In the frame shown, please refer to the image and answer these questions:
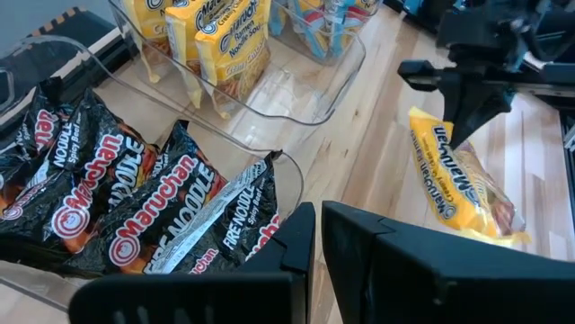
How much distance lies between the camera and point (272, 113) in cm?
40.6

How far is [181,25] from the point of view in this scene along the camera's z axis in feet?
0.924

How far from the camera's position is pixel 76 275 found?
21.5cm

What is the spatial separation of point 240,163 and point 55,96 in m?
0.190

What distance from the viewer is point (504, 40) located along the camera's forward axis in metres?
0.265

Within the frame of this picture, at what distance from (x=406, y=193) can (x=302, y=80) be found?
0.229 metres

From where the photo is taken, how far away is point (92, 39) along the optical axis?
0.361 metres

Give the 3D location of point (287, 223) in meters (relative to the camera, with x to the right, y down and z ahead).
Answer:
(-0.001, 0.017, 0.084)

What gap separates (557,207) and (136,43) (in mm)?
694

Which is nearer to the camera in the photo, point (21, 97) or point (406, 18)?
point (21, 97)

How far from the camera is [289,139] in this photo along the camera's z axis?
1.295 ft

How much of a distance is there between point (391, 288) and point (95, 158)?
241mm

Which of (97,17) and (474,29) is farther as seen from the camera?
(97,17)

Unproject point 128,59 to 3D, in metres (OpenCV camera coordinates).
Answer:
(-0.210, -0.137, 0.375)

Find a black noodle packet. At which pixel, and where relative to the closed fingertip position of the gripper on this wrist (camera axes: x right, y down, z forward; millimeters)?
(135, 216), offset (-128, 20, 110)

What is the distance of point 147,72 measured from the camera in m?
0.365

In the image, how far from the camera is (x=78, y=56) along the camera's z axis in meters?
0.333

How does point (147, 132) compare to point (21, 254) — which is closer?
point (21, 254)
